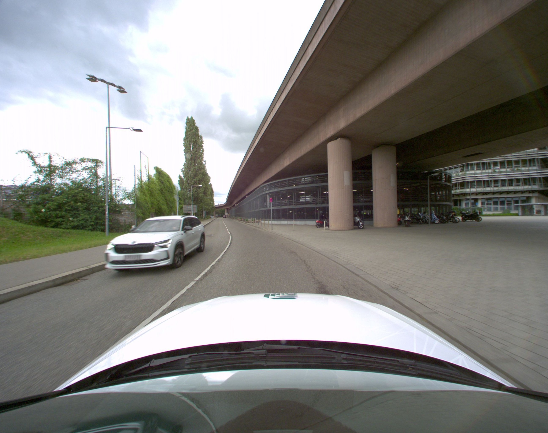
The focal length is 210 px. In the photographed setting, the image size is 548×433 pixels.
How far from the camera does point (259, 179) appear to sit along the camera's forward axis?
43.8 metres

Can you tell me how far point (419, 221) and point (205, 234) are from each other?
2223 centimetres

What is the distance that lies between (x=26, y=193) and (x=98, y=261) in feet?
46.5

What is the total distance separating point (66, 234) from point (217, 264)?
13.9m

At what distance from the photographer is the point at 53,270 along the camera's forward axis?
5649 mm

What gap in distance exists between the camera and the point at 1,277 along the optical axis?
5.01 metres

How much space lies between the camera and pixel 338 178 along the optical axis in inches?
660

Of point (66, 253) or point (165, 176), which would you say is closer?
point (66, 253)

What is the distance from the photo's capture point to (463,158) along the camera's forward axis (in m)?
24.5

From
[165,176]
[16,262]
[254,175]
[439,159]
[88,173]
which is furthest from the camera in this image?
[254,175]

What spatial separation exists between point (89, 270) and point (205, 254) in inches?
138

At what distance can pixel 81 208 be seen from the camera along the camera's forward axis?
14990 millimetres

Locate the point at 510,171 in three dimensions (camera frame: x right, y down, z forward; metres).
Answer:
(52.48, -9.80, 46.23)

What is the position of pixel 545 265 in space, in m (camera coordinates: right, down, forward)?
(6.12, 1.12, 4.68)

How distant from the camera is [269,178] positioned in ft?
117

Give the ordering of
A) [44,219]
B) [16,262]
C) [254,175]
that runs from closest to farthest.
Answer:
1. [16,262]
2. [44,219]
3. [254,175]

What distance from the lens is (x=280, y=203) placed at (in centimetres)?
2964

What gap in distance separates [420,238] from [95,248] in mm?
15039

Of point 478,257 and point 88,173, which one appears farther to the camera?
point 88,173

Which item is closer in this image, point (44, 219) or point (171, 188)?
point (44, 219)

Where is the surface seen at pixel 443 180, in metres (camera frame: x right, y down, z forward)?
(21.14, -4.37, 26.12)

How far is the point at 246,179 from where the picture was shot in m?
50.3

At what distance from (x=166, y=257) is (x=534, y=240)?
13.2 m
